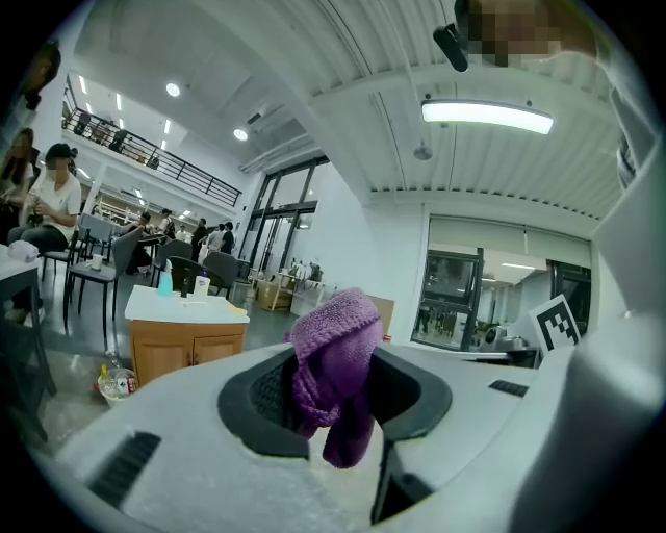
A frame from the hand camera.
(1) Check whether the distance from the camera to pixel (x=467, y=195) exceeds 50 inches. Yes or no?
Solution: yes
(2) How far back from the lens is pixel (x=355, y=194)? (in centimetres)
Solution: Close to 266.5 centimetres.
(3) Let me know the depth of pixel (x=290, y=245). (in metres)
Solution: I'd say 4.255 metres.
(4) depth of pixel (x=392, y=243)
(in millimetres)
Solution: About 2568 millimetres.
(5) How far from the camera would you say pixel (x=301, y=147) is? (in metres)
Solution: Roughly 4.434 metres.
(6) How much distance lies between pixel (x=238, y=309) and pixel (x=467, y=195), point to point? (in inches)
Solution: Roughly 126.6 inches.
